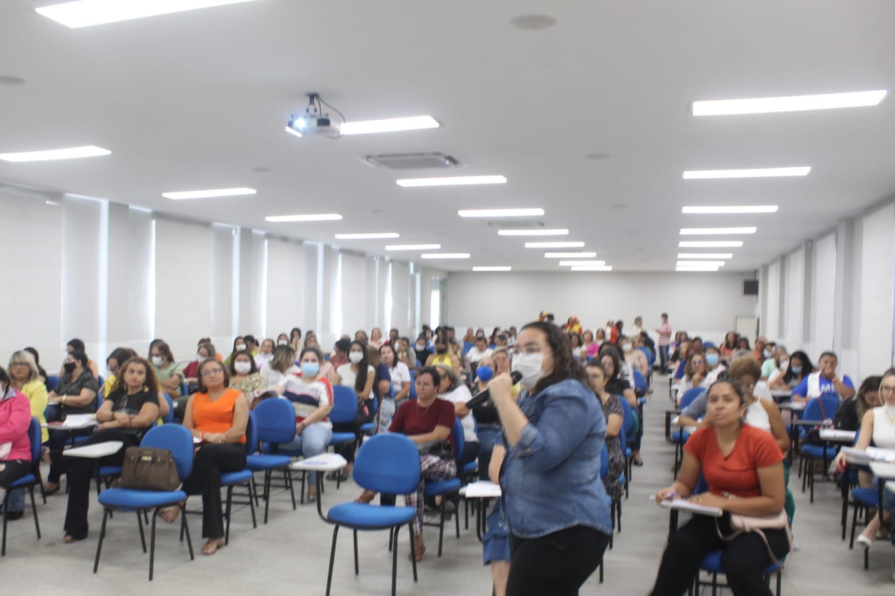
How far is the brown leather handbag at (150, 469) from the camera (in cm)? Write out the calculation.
Edges: (118, 481), (180, 481)
Real span ≈ 40.1 cm
Apparent span = 180 - 118 = 62 px
Focal length ≈ 760 px
Distance from the camera = focal length * real span / apparent span = 760 * 40.1 / 62 = 491.5 cm
